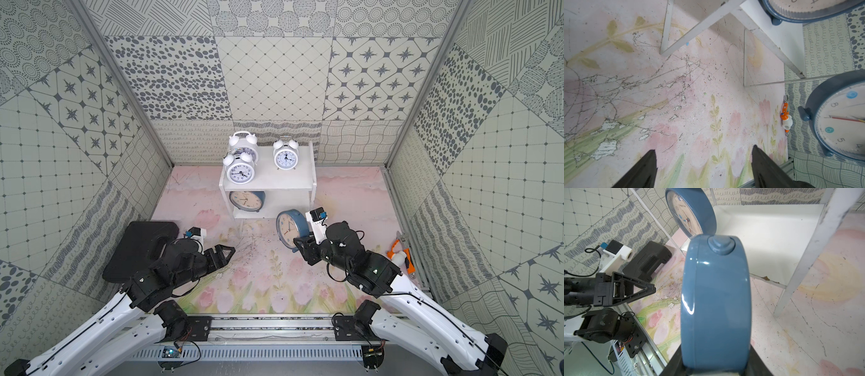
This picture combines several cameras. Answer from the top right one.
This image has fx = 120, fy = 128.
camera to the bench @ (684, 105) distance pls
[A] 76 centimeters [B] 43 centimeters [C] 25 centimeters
C
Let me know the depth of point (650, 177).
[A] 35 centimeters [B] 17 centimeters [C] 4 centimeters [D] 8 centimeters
D
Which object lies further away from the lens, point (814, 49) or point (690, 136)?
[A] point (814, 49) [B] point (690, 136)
A
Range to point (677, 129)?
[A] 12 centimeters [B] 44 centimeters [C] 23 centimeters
C
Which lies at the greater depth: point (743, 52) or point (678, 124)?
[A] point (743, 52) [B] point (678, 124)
A
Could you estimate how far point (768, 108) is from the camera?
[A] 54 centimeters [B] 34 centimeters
A
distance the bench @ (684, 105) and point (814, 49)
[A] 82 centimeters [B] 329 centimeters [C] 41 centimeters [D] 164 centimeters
A
